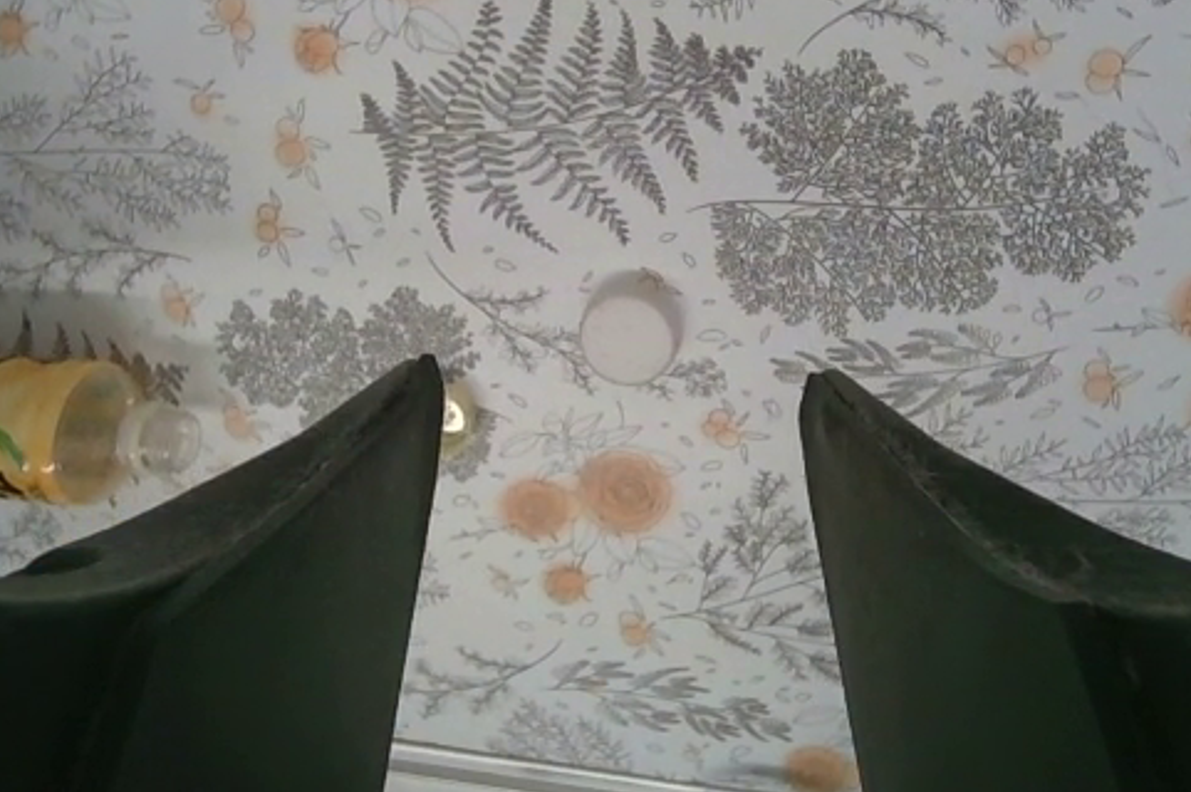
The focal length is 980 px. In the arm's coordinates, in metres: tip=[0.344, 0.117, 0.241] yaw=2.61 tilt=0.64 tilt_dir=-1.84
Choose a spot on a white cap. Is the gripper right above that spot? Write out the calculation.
White cap: at (632, 322)
Spot straight below the gripper: (745, 157)
Error right in the picture ≈ -0.041 m
Error up in the picture ≈ -0.065 m
Picture right, in the arm's axes = (cos(yaw), sin(yaw)) = (cos(2.61), sin(2.61)) = (-0.862, 0.507)
Picture up, in the arm's axes = (-sin(yaw), cos(yaw)) = (-0.507, -0.862)
Move = error right × picture right + error up × picture up = -0.041 × (-0.862, 0.507) + (-0.065) × (-0.507, -0.862) = (0.068, 0.035) m
Target = tip + move = (0.344, 0.117) + (0.068, 0.035) = (0.412, 0.152) m
Distance to move = √(0.068² + 0.035²) = 0.076 m
Lined up (within 0.02 m)? 0.076 ≥ 0.02, so no
